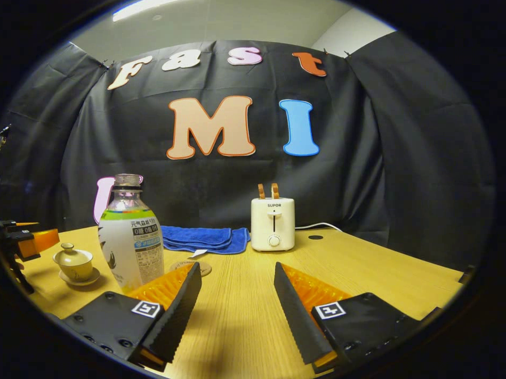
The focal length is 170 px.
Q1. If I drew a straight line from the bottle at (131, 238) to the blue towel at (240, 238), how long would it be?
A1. about 0.504 m

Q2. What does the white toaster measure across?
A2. about 0.123 m

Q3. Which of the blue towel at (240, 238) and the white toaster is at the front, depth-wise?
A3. the white toaster

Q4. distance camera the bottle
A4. about 0.115 m

